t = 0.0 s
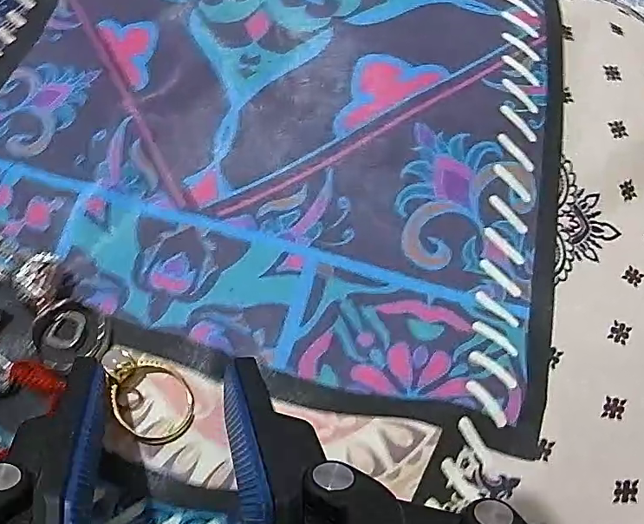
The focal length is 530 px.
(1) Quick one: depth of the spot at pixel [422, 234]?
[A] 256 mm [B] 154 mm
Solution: B
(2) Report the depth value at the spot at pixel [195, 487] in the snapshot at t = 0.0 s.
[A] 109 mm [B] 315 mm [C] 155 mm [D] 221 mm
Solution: A
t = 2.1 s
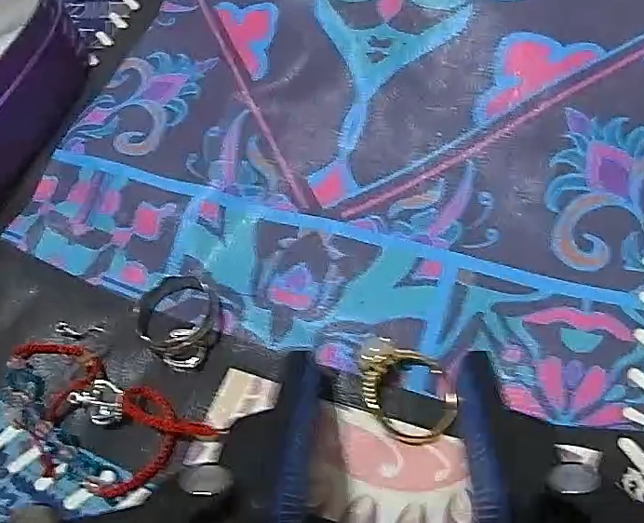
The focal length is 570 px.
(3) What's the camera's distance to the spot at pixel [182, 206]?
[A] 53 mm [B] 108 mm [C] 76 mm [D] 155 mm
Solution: D
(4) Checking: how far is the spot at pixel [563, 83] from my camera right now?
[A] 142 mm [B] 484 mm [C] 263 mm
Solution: A
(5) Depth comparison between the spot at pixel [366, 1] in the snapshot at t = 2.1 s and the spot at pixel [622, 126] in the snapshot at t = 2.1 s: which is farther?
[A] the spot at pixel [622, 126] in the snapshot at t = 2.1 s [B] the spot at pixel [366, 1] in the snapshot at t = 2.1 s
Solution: B
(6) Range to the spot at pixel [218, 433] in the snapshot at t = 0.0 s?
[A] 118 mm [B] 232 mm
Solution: A
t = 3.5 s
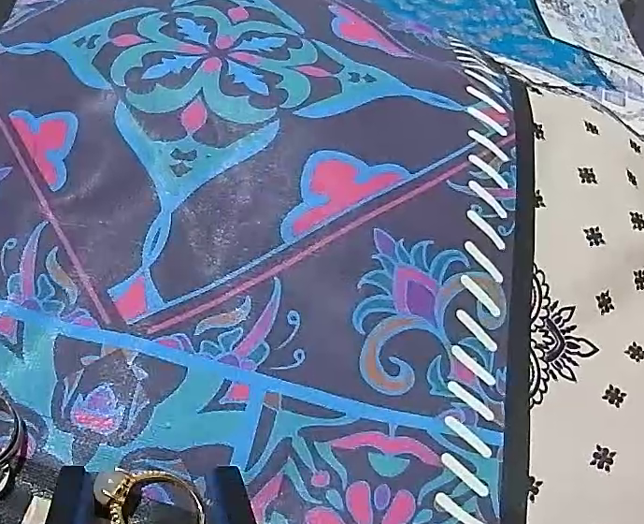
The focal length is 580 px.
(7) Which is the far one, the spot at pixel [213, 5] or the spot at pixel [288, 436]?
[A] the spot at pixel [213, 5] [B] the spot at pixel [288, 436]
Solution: A
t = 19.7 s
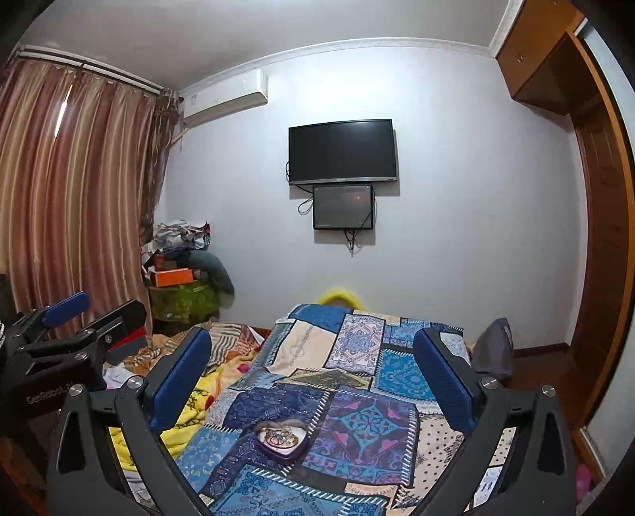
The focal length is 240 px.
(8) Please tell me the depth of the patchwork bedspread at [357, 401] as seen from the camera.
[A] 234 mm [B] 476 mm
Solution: B
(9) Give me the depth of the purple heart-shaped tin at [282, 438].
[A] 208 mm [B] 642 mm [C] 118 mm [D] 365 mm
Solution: D
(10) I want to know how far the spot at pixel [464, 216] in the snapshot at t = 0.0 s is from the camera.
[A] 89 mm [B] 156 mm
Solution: B
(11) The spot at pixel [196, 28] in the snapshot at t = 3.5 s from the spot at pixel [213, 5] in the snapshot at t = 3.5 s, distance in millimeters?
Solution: 20 mm
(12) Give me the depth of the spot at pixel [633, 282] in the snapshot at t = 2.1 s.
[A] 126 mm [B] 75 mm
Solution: A
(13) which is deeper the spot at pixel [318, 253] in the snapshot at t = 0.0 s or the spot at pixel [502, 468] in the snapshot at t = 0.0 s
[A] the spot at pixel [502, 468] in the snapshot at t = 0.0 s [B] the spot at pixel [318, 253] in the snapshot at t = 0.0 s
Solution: B
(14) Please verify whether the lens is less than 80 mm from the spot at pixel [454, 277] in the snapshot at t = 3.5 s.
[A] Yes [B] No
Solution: B
